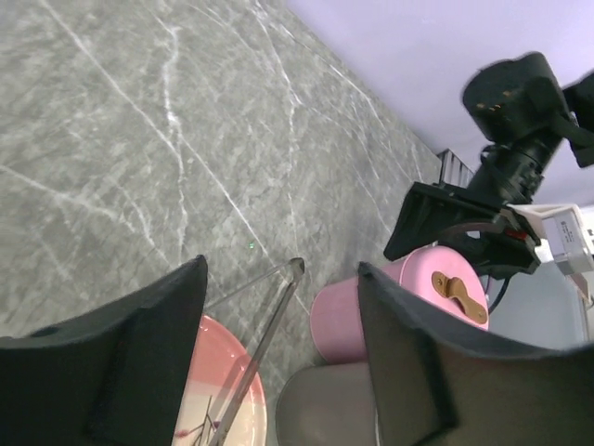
viewer distance to the plate at pixel [218, 373] (m) = 0.342
camera-to-point at [157, 187] distance (m) = 0.382
est. distance the point at [316, 419] to the point at [157, 187] (m) = 0.276
